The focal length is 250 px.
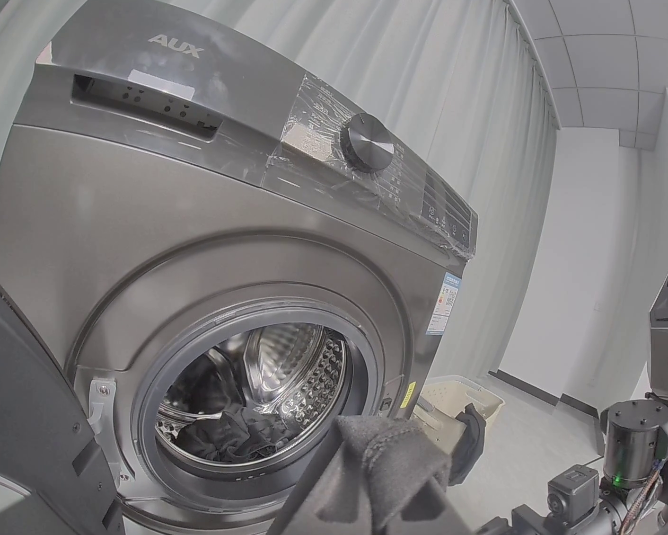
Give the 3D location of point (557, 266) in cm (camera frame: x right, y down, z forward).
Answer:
(207.6, -7.0, 173.7)

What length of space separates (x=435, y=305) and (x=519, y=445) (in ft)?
4.37

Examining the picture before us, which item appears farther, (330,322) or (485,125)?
(485,125)

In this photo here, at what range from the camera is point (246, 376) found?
53.4cm

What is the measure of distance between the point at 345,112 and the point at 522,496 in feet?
4.29

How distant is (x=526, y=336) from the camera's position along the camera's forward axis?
183.6cm

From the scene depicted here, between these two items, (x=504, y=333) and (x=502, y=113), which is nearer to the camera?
(x=502, y=113)

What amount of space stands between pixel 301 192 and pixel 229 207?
6.2 cm

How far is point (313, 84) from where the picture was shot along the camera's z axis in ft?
0.66

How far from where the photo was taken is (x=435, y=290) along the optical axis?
0.36 meters

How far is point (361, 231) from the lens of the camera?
0.845 ft

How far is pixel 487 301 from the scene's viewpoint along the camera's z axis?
1424 millimetres

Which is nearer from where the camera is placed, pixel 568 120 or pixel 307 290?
pixel 307 290

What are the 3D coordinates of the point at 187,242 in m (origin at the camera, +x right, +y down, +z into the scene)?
(-0.111, -0.021, 0.176)

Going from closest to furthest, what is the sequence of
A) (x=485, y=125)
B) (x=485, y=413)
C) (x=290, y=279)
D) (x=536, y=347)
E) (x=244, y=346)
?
(x=290, y=279)
(x=244, y=346)
(x=485, y=413)
(x=485, y=125)
(x=536, y=347)

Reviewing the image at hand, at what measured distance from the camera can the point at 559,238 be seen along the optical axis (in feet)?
5.76

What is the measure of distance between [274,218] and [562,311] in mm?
2589

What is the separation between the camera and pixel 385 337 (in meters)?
0.34

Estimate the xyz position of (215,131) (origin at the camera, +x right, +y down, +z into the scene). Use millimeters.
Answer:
(-90, -101, 166)

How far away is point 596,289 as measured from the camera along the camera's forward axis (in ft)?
4.71

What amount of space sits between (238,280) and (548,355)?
8.595 ft

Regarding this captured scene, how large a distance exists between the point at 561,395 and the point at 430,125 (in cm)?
253.1

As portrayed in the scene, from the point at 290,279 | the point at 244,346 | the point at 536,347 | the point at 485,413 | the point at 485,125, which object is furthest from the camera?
the point at 536,347
